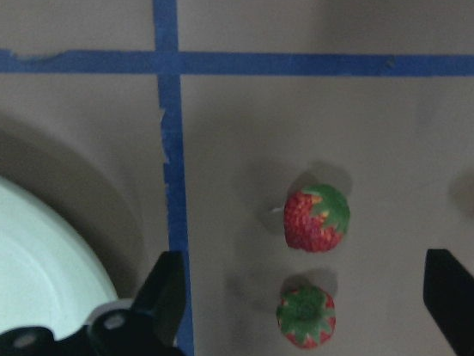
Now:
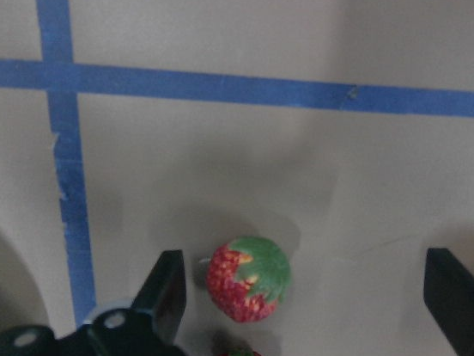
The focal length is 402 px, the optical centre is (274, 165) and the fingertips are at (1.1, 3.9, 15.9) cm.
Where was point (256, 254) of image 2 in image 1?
[324, 196]
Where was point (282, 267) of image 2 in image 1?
[345, 206]
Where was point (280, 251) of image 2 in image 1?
[340, 194]
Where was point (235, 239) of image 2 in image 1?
[305, 186]
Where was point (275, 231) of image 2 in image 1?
[333, 180]
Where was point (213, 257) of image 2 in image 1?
[287, 203]
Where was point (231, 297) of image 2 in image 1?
[309, 230]
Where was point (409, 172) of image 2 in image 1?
[436, 125]
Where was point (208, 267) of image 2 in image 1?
[284, 211]
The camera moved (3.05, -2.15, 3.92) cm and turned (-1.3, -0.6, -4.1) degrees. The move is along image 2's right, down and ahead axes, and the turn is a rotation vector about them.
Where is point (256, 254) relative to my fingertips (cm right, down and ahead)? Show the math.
Same point in image 1: (324, 196)
Lens distortion: small
Without the rotation = (324, 196) rotated by (1.3, 0.6, 4.1) degrees = (326, 191)
Disparity in x = 326 - 256 = 70 px
Pixels from centre = 326 - 274 = 52 px
Depth = (focal length · move right - pixels from centre · move ahead) / disparity = (402 · 3.05 - 52 · 3.92) / 70 = (1226.1 - 203.84) / 70 = 1022.26 / 70 = 14.6 cm
Right of the camera = (x - centre x) · depth / focal length = (256 - 274) · 14.6 / 402 = -0.7 cm
Down from the camera = (y - centre y) · depth / focal length = (254 - 165) · 14.6 / 402 = 3.2 cm
Offset = (right, down, depth) - fingertips = (-0.7, 3.2, 14.6) - (1.1, 3.9, 15.9) = (-1.8, -0.7, -1.3) cm
If I closed now, would that point be between the fingertips? yes
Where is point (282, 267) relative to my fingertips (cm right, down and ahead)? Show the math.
Same point in image 1: (345, 206)
Lens distortion: small
Without the rotation = (345, 206) rotated by (1.3, 0.6, 4.1) degrees = (346, 202)
Disparity in y = 202 - 267 = -65 px
Pixels from centre = 202 - 165 = 37 px
Depth = (focal length · move down - pixels from centre · move ahead) / disparity = (402 · (-2.15) - 37 · 3.92) / (-65) = (-864.3 - 145.04) / (-65) = -1009.34 / (-65) = 15.5 cm
Right of the camera = (x - centre x) · depth / focal length = (282 - 274) · 15.5 / 402 = 0.3 cm
Down from the camera = (y - centre y) · depth / focal length = (267 - 165) · 15.5 / 402 = 3.9 cm
Offset = (right, down, depth) - fingertips = (0.3, 3.9, 15.5) - (1.1, 3.9, 15.9) = (-0.8, 0.0, -0.4) cm
If I closed now, would that point be between the fingertips? yes
